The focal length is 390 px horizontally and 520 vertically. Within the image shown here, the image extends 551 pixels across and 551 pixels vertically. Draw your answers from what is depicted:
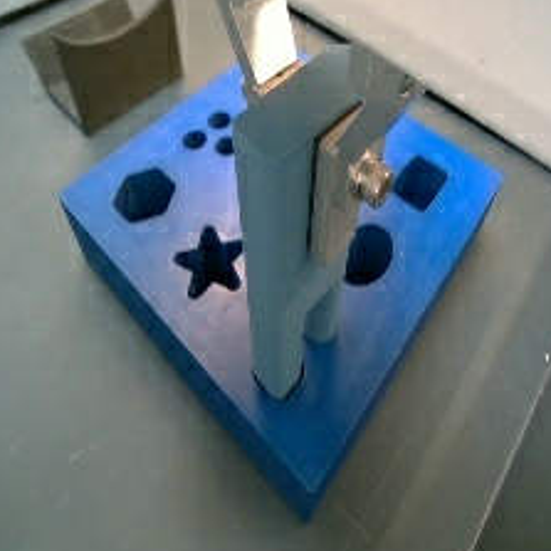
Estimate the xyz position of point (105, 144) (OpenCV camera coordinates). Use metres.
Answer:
(-0.165, -0.095, 0.378)

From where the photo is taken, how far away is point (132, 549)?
8.09 inches

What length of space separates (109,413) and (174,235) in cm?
9.4

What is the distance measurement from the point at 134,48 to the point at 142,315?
233 millimetres

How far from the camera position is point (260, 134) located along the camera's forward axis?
0.373 feet

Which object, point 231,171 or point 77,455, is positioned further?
point 231,171

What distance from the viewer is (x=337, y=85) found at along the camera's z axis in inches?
4.84

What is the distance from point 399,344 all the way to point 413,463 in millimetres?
61

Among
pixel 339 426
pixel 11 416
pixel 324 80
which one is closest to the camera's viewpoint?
pixel 324 80

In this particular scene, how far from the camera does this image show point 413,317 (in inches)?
8.68

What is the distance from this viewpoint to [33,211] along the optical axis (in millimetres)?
332

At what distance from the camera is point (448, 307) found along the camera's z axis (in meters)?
0.29

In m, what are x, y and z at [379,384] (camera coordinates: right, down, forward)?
(0.054, 0.043, 0.200)

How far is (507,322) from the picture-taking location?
0.916ft

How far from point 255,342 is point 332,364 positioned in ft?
0.17

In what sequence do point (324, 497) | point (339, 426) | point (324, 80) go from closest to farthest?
point (324, 80) < point (339, 426) < point (324, 497)

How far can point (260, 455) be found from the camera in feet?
0.68

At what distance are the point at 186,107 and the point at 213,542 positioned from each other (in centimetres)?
24.3

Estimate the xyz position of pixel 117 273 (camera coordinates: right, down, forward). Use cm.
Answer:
(-10.0, -0.1, 24.5)

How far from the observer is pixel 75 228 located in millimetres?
275

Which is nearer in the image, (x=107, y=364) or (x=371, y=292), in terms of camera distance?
(x=371, y=292)

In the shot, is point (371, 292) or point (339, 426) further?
point (371, 292)

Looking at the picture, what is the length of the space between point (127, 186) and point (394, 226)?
0.19 m
